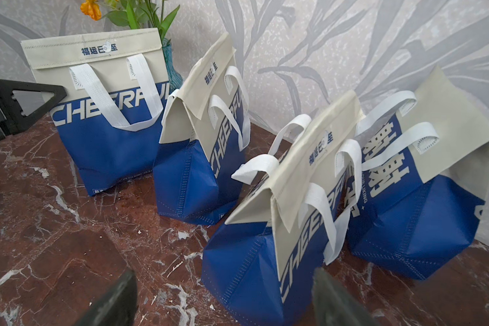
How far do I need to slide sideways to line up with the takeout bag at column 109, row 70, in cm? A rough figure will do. left: 18
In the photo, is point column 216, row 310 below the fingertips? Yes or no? yes
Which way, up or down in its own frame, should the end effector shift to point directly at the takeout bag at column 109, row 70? up
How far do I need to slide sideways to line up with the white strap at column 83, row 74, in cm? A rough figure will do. left: 22
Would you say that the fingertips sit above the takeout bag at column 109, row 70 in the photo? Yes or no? no
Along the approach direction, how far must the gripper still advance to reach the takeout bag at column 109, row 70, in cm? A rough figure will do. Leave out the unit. 31
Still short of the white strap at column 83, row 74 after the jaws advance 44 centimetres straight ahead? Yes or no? no
